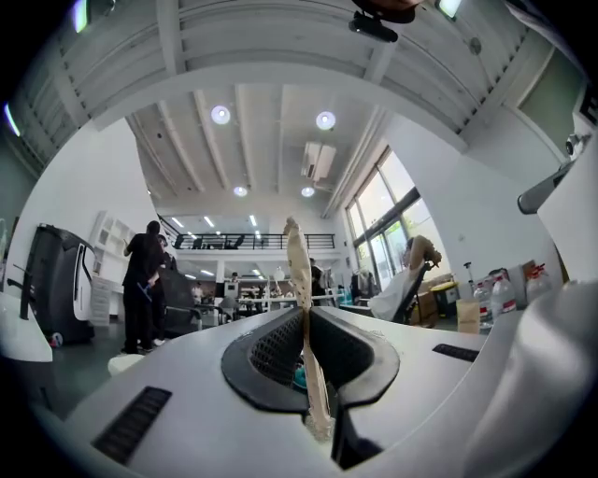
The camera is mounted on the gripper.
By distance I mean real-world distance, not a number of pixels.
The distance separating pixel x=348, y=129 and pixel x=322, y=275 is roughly 4.57 m.
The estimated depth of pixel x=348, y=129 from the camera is 3.80 m.
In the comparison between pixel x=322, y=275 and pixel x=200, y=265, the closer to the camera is pixel x=322, y=275.
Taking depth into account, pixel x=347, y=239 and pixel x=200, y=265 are 6.33 m apart.
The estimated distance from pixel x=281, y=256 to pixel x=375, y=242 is 3.51 m.
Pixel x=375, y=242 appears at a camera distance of 4.29 m.
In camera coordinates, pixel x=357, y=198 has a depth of 5.18 m.
